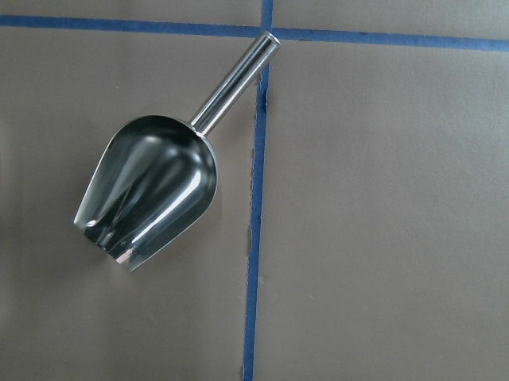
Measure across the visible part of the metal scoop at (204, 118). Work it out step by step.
Actual size: about 23.3 cm
Opposite edges: (98, 246), (273, 36)
Size in pixels = sqrt((273 - 98)^2 + (246 - 36)^2) = 273 px
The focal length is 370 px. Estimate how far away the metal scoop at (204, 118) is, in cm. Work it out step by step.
Distance = focal length * actual size / size in pixels = 370 * 23.3 / 273 = 31.6 cm
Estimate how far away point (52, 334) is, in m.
0.351
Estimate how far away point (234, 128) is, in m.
0.339
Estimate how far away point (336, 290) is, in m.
0.350
